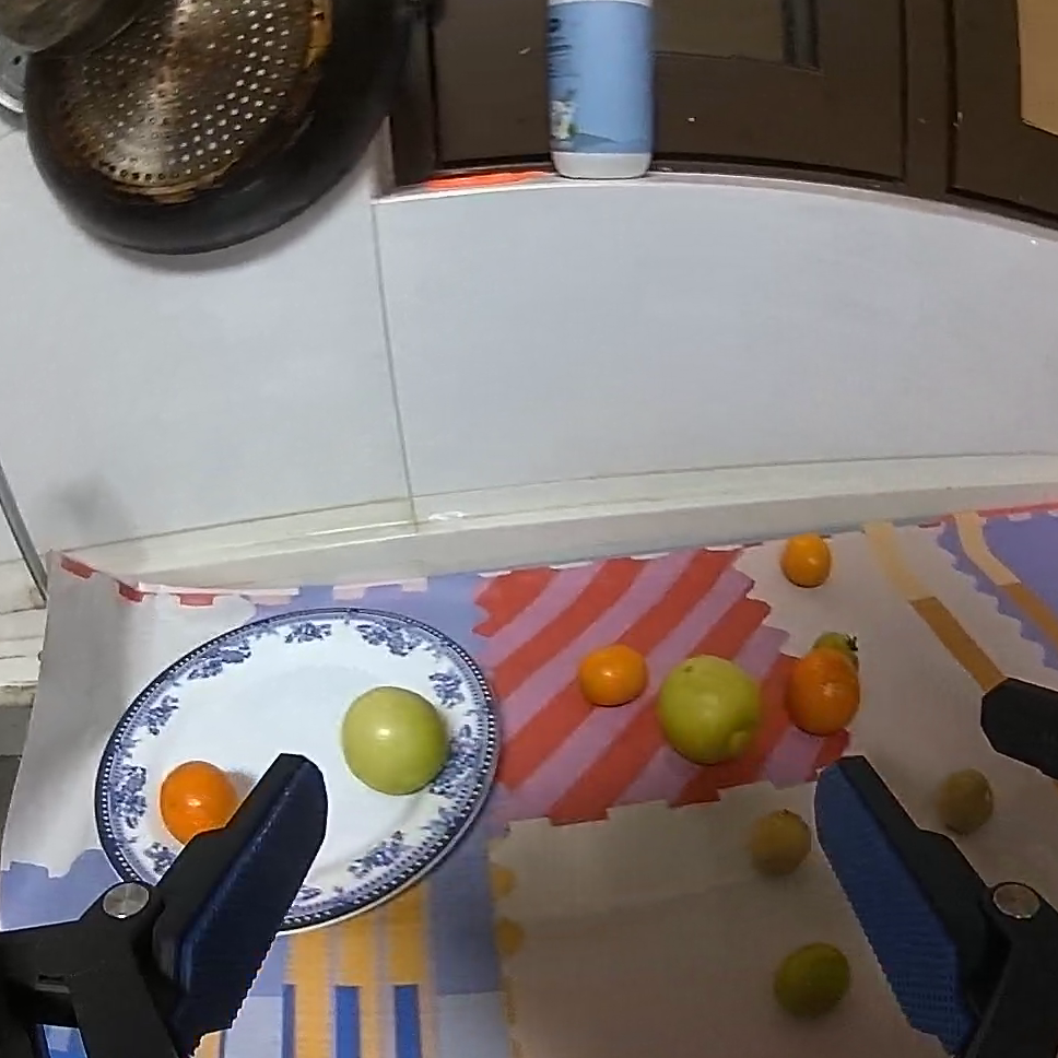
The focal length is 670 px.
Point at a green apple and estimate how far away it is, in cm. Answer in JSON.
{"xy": [392, 732], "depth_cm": 27.8}
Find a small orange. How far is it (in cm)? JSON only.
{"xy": [611, 678], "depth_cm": 33.2}
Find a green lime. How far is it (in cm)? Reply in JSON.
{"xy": [811, 978], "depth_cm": 19.3}
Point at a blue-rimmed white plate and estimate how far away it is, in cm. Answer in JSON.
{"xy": [271, 688], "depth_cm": 35.5}
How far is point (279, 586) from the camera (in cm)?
41.5
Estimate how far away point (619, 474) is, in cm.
42.7
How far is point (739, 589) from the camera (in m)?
0.423
